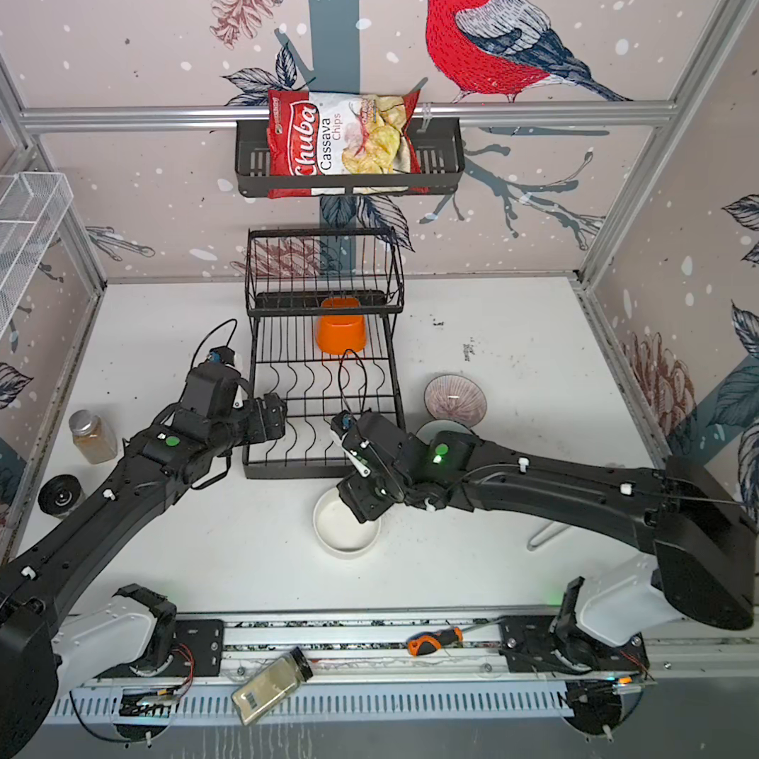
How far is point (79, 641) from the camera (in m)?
0.514
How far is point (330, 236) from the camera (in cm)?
119.5
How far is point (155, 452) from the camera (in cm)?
58.6
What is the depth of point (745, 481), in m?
0.821
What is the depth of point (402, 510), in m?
0.881
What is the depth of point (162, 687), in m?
0.720
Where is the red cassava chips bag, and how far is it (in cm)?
(321, 144), 88.8 cm
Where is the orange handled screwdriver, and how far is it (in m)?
(428, 643), 0.735 m
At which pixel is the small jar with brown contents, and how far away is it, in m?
(90, 435), 0.872 m
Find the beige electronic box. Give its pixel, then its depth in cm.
(256, 697), 67.6 cm
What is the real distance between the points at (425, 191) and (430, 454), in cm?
50.4
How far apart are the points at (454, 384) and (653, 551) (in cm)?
56.7
